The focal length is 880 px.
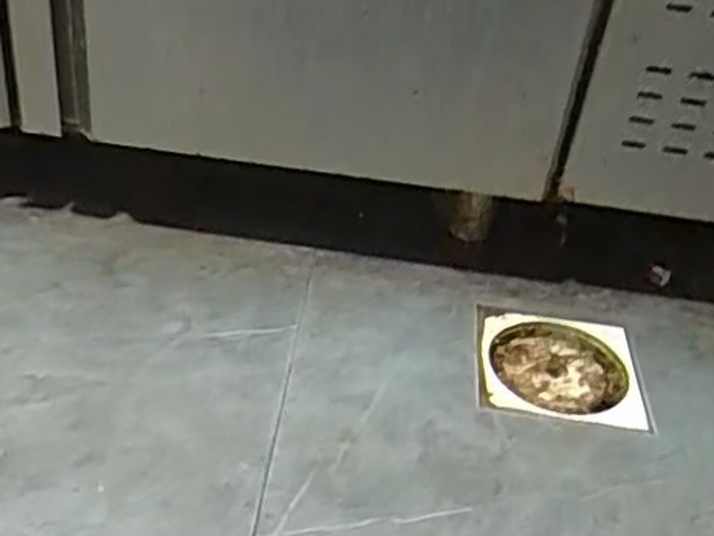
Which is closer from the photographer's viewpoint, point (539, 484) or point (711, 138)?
point (539, 484)

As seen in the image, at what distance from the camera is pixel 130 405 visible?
98.2 centimetres

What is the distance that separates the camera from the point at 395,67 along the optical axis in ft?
4.361

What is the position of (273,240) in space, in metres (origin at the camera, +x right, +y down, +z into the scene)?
(-0.121, -0.039, 1.272)

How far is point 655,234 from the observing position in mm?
1226

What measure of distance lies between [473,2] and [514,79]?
0.107 meters

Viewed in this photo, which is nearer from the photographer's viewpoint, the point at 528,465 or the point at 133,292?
the point at 528,465

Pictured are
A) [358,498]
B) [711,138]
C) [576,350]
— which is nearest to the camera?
[358,498]

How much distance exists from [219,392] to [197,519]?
6.96 inches

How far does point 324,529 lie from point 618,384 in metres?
0.452

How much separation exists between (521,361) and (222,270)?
0.415m

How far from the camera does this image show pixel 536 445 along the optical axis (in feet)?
3.299

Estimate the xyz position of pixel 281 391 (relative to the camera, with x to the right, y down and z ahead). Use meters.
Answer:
(-0.087, 0.142, 1.011)

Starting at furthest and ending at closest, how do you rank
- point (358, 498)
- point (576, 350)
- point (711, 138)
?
point (576, 350), point (711, 138), point (358, 498)

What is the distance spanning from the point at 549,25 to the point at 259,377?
539 millimetres

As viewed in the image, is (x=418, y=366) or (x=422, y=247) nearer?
(x=418, y=366)

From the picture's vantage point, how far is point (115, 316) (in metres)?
1.101

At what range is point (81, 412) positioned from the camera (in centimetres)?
94.7

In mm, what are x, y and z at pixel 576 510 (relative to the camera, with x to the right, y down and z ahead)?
(229, 253, 930)

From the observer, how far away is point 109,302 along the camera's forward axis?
113.3cm

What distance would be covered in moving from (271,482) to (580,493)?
12.94 inches

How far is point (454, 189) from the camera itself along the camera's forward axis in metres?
1.169

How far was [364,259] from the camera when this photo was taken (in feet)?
4.198
